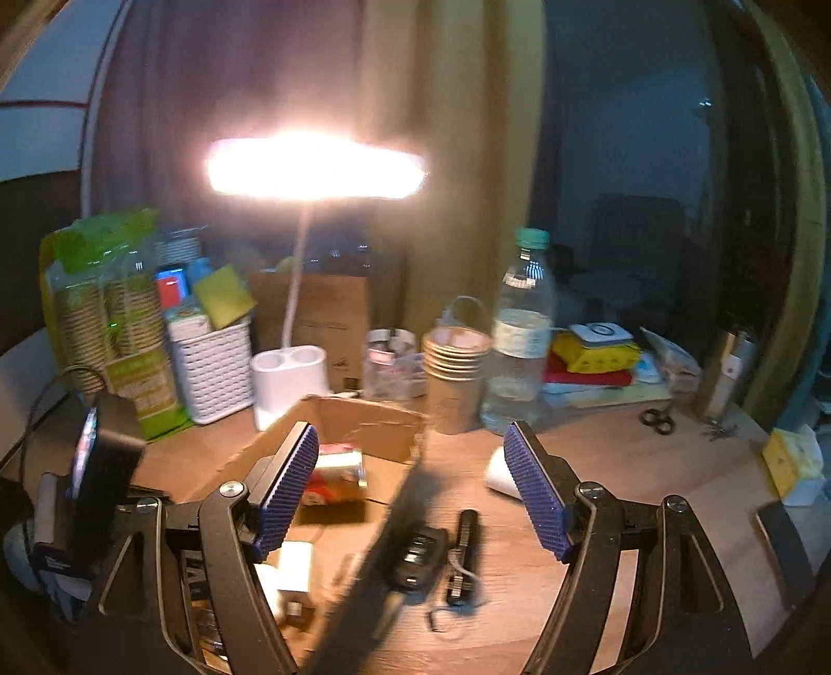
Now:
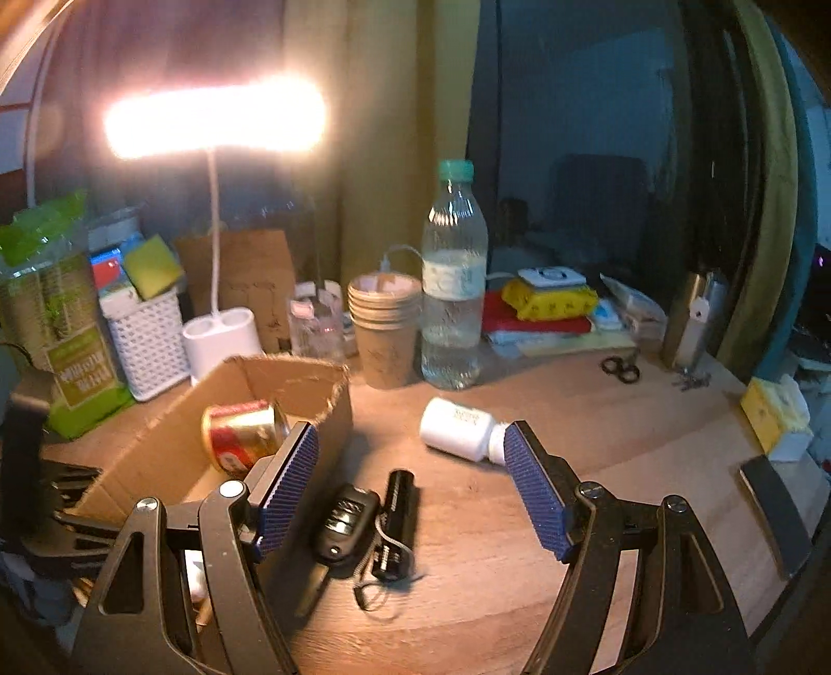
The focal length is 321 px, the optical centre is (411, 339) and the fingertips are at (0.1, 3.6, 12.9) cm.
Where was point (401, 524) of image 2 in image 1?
[468, 558]
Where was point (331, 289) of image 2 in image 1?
[404, 338]
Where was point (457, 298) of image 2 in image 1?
[525, 356]
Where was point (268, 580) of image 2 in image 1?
[345, 605]
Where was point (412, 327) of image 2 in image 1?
[478, 379]
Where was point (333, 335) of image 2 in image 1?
[401, 380]
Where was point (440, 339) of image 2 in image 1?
[503, 392]
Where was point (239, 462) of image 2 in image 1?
[321, 500]
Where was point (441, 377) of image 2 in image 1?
[501, 425]
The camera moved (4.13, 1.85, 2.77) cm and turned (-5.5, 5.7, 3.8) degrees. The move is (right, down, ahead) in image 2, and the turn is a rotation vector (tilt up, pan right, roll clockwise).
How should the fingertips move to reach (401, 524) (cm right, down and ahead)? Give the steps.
Same point in image 1: (468, 558)
Lens distortion: too large to triangulate
Estimated depth: about 18.8 cm
Right of the camera: about -0.6 cm
Down from the camera: about 12.4 cm
From the fingertips = (right, down, depth) - fingertips = (-0.6, 12.4, 18.8) - (0.1, 3.6, 12.9) = (-0.7, 8.8, 5.9) cm
If I closed now, would that point be between the fingertips? no
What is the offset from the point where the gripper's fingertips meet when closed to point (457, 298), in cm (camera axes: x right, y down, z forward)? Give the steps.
Same point in image 1: (525, 356)
Lens distortion: too large to triangulate
Estimated depth: about 29.3 cm
Right of the camera = (x - centre x) * depth / focal length = (457 - 411) * 29.3 / 321 = 4.2 cm
Down from the camera = (y - centre y) * depth / focal length = (298 - 339) * 29.3 / 321 = -3.7 cm
From the fingertips = (right, down, depth) - fingertips = (4.2, -3.7, 29.3) - (0.1, 3.6, 12.9) = (4.1, -7.3, 16.4) cm
If I closed now, would that point be between the fingertips? no
